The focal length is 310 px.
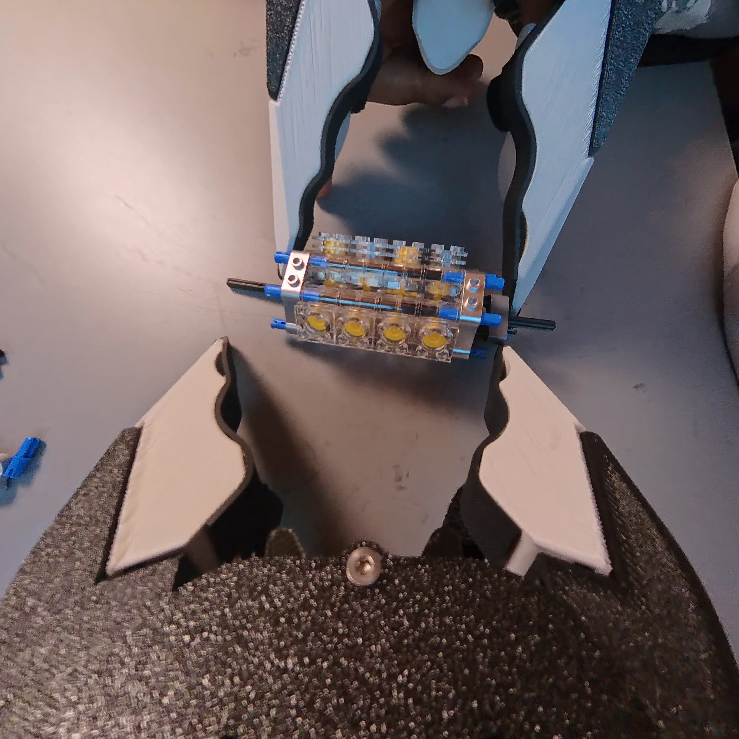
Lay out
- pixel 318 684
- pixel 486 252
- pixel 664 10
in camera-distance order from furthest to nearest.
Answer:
pixel 664 10 > pixel 486 252 > pixel 318 684

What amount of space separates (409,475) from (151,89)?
249 mm

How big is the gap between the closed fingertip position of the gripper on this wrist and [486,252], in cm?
8.3

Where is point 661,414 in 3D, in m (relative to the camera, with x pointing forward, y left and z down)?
(0.158, -0.149, 0.023)

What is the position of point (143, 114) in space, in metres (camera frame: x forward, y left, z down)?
(0.168, 0.123, -0.139)

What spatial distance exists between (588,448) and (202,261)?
0.174 m

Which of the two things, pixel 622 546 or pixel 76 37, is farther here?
pixel 76 37

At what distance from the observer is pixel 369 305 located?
0.125 m

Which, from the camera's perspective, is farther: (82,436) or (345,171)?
(345,171)

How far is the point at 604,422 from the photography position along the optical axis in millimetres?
155

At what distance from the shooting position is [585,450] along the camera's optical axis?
0.079 meters

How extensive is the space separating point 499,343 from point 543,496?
0.080 meters

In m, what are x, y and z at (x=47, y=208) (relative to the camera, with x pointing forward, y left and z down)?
(0.152, 0.157, -0.079)

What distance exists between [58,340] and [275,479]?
0.378 feet

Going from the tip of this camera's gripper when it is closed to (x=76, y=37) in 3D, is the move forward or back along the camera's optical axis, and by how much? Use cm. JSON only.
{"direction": "forward", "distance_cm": 2.2}

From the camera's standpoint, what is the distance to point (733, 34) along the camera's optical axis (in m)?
0.210

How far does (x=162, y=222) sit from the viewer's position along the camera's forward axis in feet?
0.512

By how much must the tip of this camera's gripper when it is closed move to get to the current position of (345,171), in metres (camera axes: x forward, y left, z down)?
(0.021, 0.013, -0.096)

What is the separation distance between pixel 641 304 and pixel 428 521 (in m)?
0.166

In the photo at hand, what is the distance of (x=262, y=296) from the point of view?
0.501ft

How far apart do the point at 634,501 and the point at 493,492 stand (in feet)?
0.098

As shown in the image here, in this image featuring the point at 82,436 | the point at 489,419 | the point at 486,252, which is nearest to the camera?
the point at 489,419

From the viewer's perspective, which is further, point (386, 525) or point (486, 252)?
point (486, 252)

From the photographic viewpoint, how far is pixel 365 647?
43mm

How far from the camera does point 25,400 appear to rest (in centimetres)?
13.2

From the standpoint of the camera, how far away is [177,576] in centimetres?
5.4

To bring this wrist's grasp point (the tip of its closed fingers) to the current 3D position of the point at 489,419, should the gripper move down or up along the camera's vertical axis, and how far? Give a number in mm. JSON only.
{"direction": "down", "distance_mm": 32}
